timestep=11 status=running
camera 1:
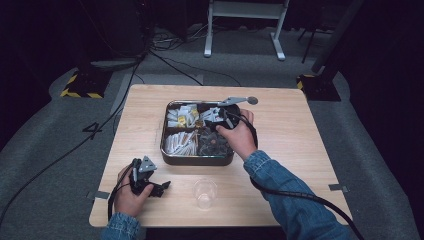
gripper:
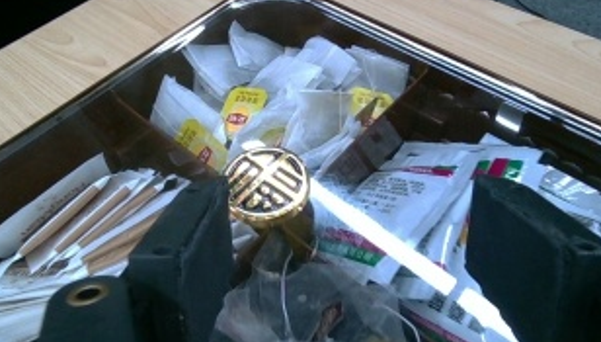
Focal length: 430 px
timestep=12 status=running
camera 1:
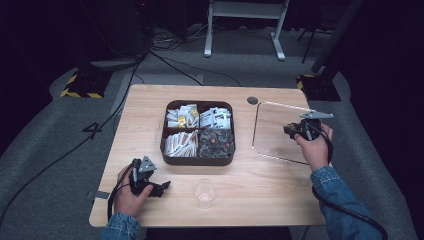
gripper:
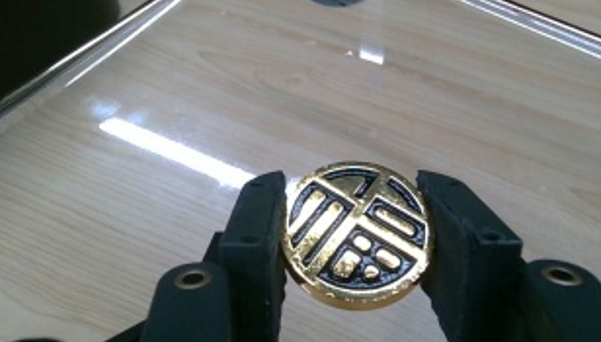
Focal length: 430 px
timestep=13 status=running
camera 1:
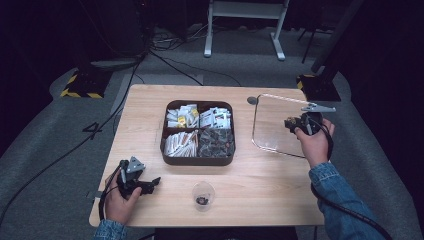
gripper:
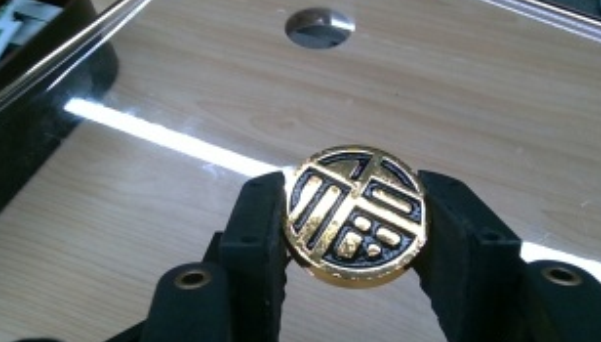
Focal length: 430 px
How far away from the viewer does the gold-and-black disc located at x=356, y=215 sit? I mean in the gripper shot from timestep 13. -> Approx. 9.0 cm.
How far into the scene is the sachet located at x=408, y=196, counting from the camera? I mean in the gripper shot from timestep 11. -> Approx. 19.5 cm.
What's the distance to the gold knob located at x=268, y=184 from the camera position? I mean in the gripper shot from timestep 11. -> Approx. 15.5 cm.
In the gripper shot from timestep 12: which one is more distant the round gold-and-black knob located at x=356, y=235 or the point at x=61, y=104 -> The point at x=61, y=104.
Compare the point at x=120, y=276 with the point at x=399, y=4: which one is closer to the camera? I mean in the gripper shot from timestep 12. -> The point at x=120, y=276.
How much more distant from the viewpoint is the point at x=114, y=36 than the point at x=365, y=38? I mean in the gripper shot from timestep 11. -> Approx. 10.9 cm.
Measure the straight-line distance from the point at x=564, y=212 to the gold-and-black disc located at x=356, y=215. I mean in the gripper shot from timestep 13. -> Approx. 19.9 cm.
